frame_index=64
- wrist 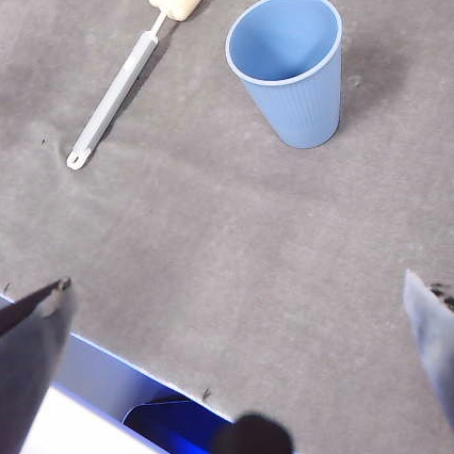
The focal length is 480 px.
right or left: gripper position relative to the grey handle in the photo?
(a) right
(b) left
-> a
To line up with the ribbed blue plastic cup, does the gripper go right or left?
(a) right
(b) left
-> a
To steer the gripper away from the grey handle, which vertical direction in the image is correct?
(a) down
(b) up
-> a
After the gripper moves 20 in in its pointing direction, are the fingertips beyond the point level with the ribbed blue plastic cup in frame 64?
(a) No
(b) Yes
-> b
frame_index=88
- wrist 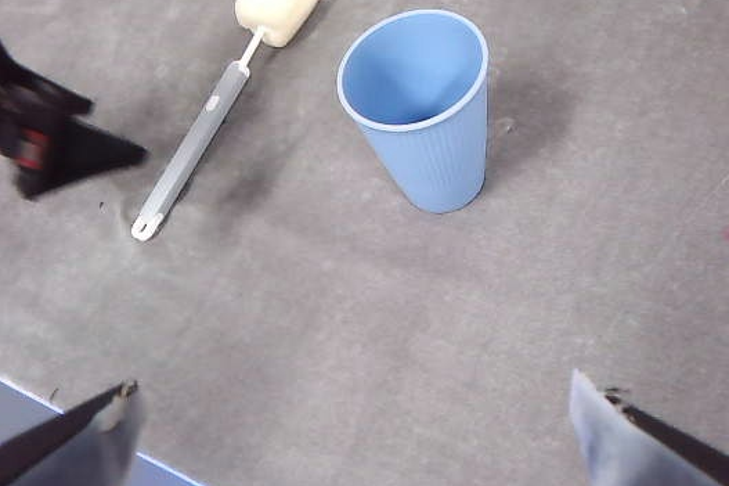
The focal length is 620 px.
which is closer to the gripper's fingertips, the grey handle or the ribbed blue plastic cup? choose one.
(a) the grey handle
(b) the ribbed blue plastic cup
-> b
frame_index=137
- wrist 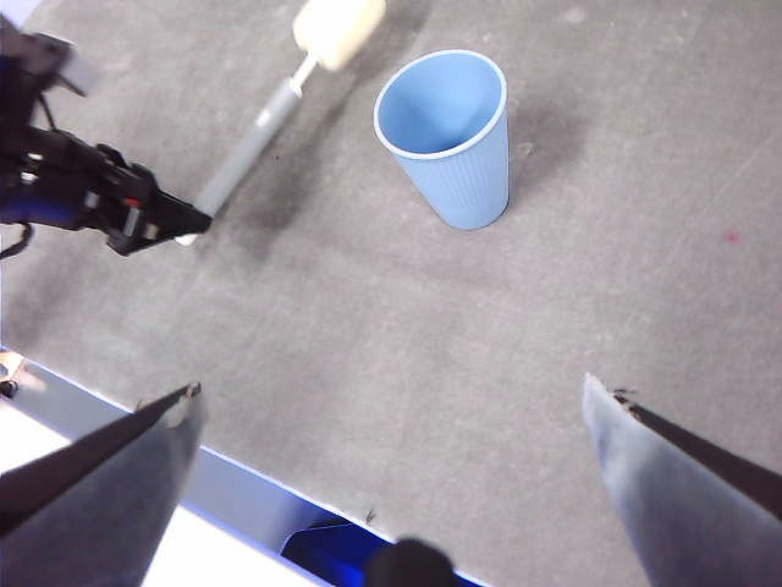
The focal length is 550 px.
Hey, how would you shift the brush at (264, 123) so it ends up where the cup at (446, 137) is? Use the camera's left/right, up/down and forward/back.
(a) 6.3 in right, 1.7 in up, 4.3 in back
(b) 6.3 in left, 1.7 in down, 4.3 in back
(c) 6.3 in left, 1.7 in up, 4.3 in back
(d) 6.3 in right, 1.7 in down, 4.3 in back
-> d
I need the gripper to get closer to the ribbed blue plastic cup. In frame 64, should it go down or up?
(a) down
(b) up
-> b
